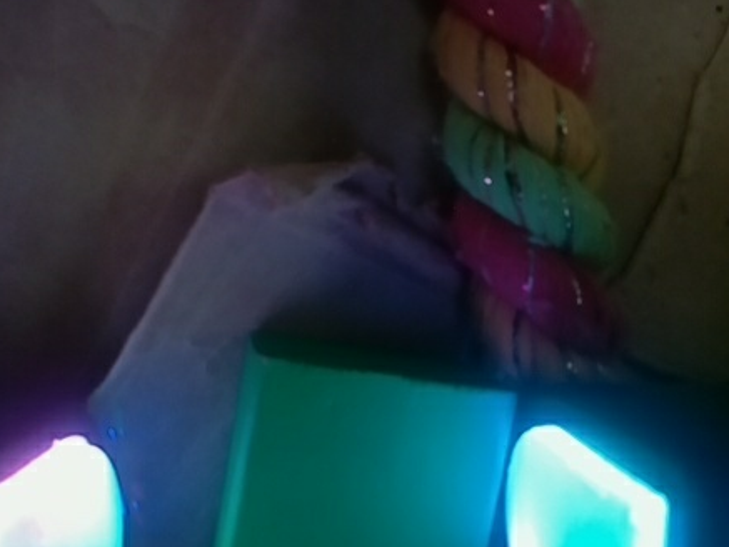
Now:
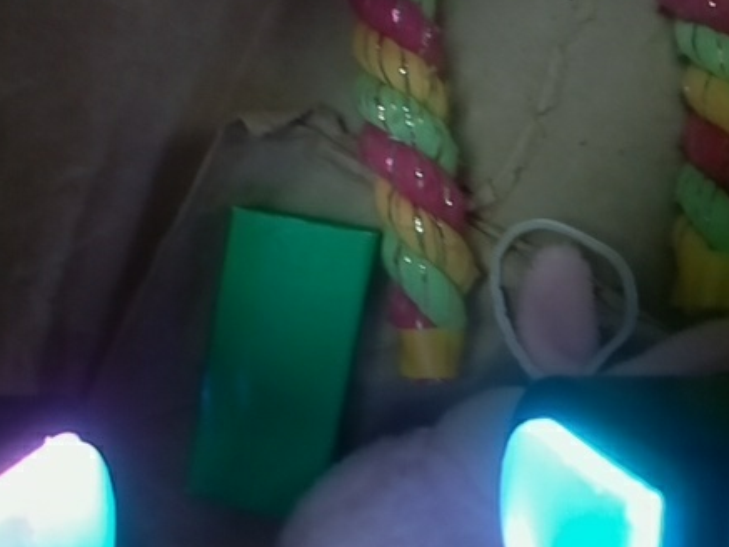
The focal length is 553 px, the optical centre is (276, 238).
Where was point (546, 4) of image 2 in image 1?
[687, 16]
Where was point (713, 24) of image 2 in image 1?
out of view
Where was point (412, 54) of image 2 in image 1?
[555, 90]
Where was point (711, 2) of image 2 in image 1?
out of view
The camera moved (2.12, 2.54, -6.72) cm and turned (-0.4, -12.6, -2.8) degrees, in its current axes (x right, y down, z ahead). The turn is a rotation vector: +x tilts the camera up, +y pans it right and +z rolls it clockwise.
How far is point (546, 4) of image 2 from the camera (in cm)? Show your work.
Same point in image 1: (687, 16)
Lens distortion: too large to triangulate
Depth by eye ≈ 13.9 cm
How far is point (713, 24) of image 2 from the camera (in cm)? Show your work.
Same point in image 1: out of view, so can't triangulate
Depth by eye ≈ 11.9 cm
